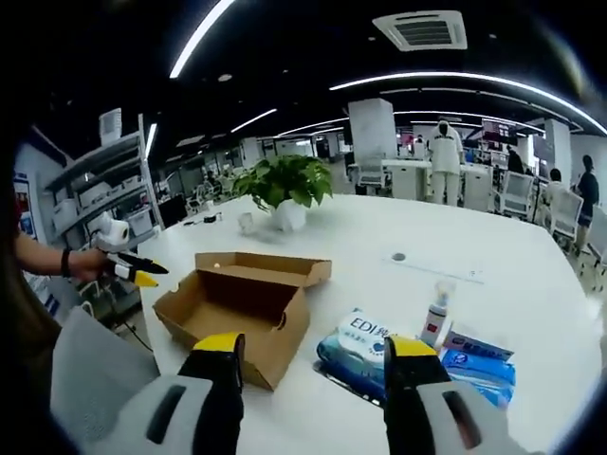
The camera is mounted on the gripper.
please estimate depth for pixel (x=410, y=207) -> In camera coordinates, pixel (x=410, y=207) has a depth of 34.6 inches.
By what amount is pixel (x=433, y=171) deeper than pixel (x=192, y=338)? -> The distance from the camera to pixel (x=433, y=171) minus the distance to pixel (x=192, y=338) comes out to 78.0 inches.
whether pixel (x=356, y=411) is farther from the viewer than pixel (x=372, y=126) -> No
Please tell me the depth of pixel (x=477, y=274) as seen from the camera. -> Measured from the camera, pixel (x=477, y=274) is 14.6 inches away.
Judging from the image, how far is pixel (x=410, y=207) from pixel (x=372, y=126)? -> As the crow flies, pixel (x=410, y=207) to pixel (x=372, y=126) is 188.4 inches.
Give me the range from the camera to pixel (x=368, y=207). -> The camera is separated from pixel (x=368, y=207) by 37.2 inches.
